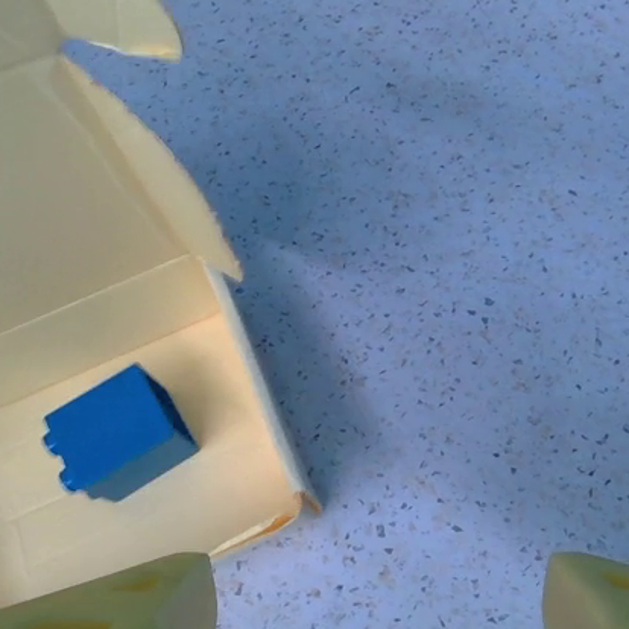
Is it a move to the right to line the TCP up with the paper box @ 55,256? Yes or no?
No.

Looking at this frame, how far are the fingertips from the small blue brick @ 119,435 (mm)? Number only.
151

How much more must the gripper move forward for its fingers to be level with the paper box @ 55,256 (mm)? Number only.
115

Please tell me how far I should go up or down in the gripper's frame to center on the paper box @ 55,256. Use mm.
up: 19

